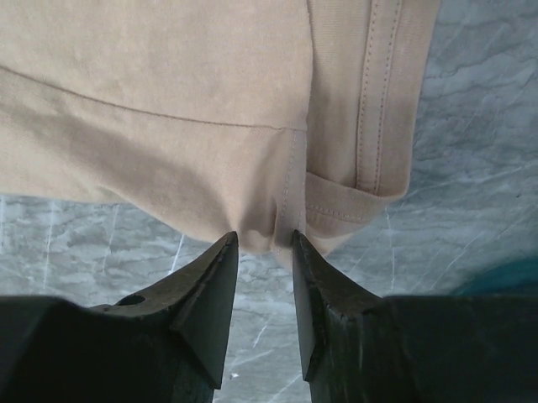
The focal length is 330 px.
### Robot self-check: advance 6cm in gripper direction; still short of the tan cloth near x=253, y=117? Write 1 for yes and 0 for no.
0

